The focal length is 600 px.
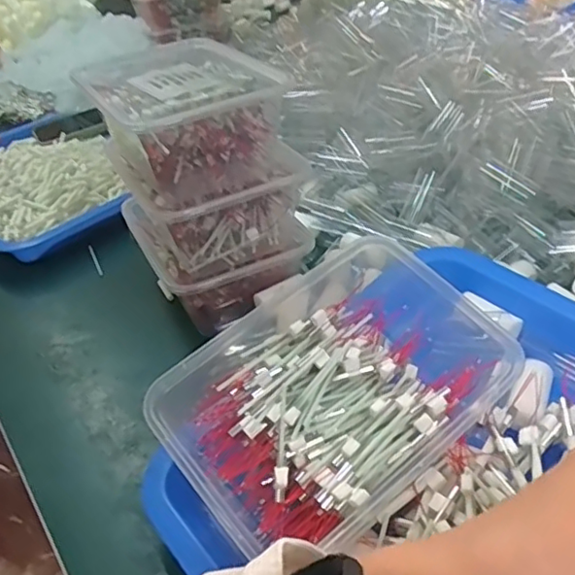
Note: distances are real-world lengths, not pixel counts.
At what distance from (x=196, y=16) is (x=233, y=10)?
32.1 centimetres

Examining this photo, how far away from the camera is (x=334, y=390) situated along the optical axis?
0.318 metres

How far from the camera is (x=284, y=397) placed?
0.311m

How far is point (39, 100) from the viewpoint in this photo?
0.965 meters

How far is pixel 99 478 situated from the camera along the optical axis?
37.1 centimetres

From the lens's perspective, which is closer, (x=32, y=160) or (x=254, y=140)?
(x=254, y=140)

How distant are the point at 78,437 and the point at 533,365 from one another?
0.962 feet

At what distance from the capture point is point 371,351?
340 mm

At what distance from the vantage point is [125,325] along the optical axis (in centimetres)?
50.3

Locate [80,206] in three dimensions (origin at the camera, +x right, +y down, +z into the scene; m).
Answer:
(-0.221, -0.086, 0.636)

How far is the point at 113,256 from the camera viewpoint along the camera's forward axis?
58.2cm

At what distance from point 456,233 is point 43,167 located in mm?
463

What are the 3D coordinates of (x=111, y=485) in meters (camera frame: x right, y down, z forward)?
(-0.108, 0.121, 0.366)

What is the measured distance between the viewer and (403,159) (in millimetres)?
603

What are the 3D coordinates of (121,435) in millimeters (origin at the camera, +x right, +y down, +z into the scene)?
(-110, 98, 396)

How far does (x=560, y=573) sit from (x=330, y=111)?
1.843 ft

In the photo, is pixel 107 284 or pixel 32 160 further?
pixel 32 160

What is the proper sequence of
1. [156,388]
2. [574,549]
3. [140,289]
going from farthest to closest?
[140,289] → [156,388] → [574,549]

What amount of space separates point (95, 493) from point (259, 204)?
0.772ft

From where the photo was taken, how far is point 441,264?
15.82 inches

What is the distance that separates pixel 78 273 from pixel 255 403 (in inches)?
12.68

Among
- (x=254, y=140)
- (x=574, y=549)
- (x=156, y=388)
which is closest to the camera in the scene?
(x=574, y=549)

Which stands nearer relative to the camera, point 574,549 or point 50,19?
point 574,549
